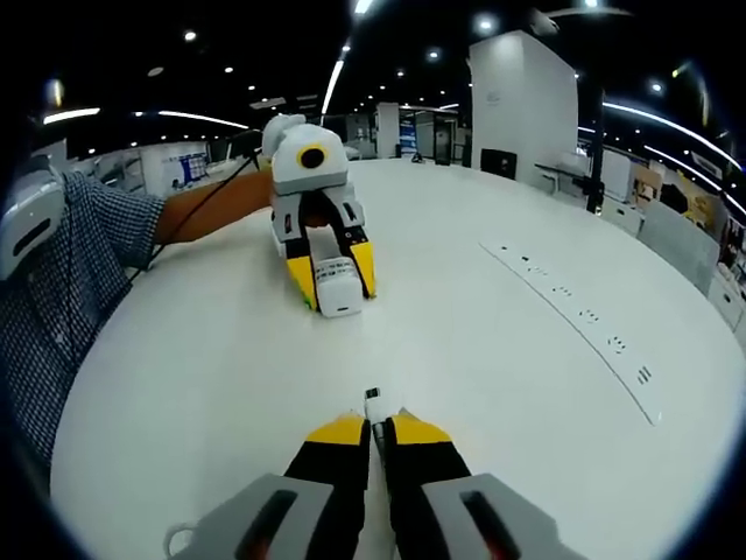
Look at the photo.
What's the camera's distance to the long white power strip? 22.0 centimeters
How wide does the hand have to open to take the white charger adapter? 3.5 centimeters
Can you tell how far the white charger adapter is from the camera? 19.1 centimeters
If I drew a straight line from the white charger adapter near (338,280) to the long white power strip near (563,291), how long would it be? 24.4 centimeters
